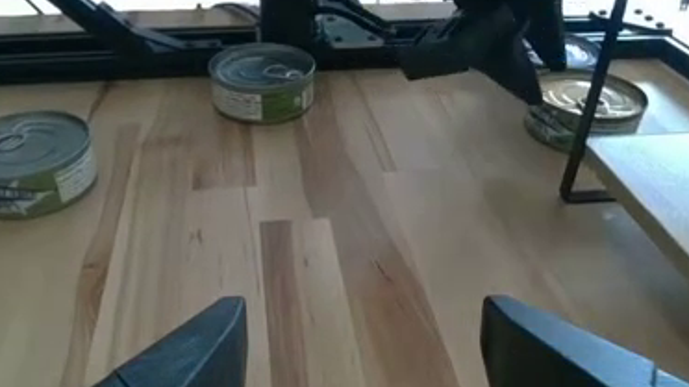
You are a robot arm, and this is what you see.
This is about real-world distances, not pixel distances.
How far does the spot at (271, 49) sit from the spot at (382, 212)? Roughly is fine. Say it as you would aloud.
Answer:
Twenty centimetres.
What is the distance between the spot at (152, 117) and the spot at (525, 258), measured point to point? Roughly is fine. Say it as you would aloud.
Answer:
Thirty centimetres.
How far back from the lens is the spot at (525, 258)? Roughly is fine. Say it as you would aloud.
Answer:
Thirty-six centimetres.
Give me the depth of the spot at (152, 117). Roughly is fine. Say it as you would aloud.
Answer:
Forty-eight centimetres.
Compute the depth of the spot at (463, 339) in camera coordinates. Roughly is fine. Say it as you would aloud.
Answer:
Thirty-one centimetres.
